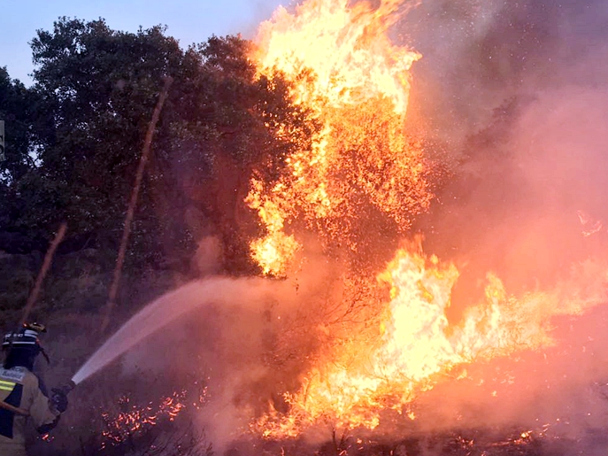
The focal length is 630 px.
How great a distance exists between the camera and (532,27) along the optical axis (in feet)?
52.7

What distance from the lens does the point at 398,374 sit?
11.3m

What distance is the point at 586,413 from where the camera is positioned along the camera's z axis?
9384 millimetres

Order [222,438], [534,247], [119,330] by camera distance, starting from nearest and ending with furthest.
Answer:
[222,438] → [119,330] → [534,247]

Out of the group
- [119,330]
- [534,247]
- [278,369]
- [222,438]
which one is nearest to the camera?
[222,438]

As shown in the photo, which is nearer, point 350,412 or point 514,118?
point 350,412

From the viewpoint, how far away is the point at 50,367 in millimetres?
11380

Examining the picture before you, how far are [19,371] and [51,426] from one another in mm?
657

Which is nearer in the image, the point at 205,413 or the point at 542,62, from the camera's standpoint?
the point at 205,413

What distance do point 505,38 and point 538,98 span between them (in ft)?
5.55

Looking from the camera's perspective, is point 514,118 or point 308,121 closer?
point 308,121

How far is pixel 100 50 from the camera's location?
12594 mm

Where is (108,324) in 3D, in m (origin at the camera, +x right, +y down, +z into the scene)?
(-4.36, 2.15, 13.91)

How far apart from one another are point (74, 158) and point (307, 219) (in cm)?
477

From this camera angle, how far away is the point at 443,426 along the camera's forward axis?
9349 millimetres

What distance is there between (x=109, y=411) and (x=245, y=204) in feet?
16.7

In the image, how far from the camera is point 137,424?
919cm

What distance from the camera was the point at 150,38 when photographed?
490 inches

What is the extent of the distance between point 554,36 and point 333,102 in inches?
283

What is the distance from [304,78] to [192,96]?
2.25 metres

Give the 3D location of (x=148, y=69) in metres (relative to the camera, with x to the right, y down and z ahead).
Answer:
(-3.05, -3.10, 12.21)

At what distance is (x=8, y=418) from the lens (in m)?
5.66

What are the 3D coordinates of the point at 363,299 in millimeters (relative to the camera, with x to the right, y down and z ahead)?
(1192, 1447, 12780)
